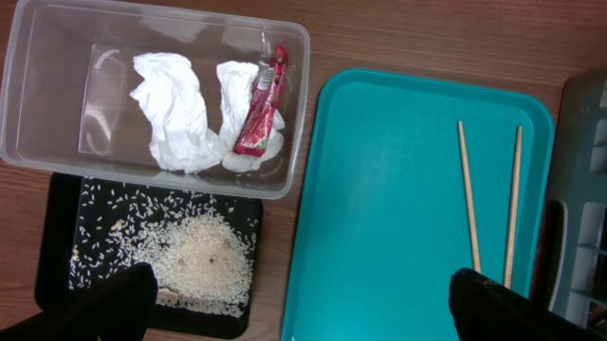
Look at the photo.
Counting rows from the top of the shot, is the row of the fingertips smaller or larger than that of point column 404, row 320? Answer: smaller
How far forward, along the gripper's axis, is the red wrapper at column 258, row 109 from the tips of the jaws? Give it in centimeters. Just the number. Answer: 29.2
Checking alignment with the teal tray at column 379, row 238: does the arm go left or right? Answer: right
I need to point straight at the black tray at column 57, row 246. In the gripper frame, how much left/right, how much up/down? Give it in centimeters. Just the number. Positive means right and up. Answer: -31.8, -18.7
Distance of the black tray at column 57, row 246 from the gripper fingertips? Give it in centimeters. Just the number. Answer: 43.8
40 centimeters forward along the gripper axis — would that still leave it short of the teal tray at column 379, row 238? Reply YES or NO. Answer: NO
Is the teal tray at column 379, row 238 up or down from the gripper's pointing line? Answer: down
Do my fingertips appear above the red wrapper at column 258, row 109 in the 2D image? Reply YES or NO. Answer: NO
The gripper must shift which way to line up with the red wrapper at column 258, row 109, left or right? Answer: left
